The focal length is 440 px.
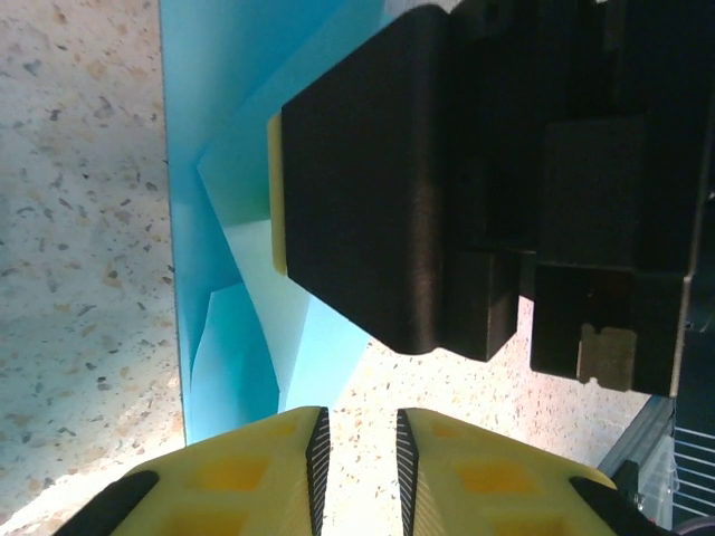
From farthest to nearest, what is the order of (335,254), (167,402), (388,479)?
1. (388,479)
2. (167,402)
3. (335,254)

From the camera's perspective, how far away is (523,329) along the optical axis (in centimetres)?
25.8

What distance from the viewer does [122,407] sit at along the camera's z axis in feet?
0.346

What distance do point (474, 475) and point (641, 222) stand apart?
0.044 metres

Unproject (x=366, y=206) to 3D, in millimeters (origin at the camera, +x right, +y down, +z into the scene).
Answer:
(2, -11, 80)

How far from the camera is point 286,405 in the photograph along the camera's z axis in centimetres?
14.0

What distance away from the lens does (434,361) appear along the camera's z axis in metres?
0.195

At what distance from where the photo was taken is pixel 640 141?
5.0cm

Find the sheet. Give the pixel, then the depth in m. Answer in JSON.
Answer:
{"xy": [218, 168], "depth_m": 0.120}

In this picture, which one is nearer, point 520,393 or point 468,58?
point 468,58

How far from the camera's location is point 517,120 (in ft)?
0.225

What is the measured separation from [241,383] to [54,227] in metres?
0.064

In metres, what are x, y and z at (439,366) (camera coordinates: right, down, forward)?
(0.037, 0.045, 0.198)

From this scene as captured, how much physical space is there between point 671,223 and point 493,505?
41 mm

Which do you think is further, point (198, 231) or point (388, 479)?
point (388, 479)

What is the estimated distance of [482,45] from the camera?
0.232 feet

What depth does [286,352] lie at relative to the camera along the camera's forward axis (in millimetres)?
139
